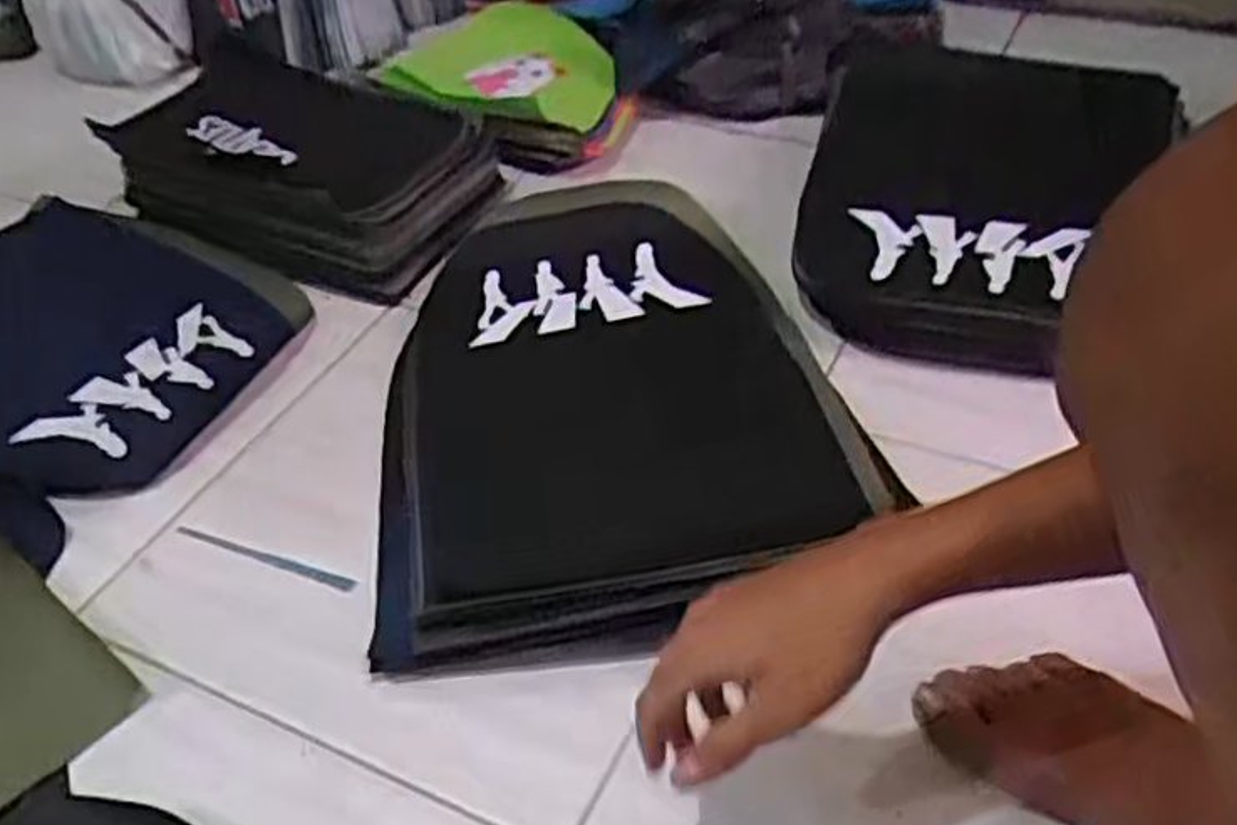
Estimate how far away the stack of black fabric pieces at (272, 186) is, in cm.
105.4
